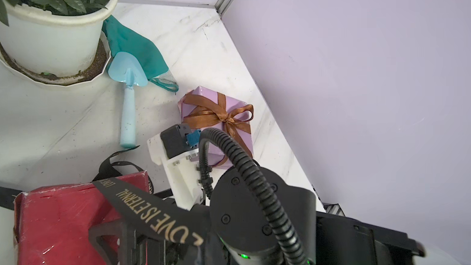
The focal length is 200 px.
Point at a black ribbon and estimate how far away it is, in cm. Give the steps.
Location: (154, 215)
Endpoints: (140, 232), (155, 196)
Span in pixels = sqrt((155 - 140)^2 + (232 - 196)^2) = 39 px
Actual span ≈ 2.8 cm
Distance from the camera = focal length * actual span / span in pixels = 200 * 2.8 / 39 = 14.4 cm
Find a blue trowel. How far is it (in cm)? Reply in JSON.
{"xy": [127, 114], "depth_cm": 36.1}
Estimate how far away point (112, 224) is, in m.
0.199
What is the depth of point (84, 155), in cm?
32.7
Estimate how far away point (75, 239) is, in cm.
21.3
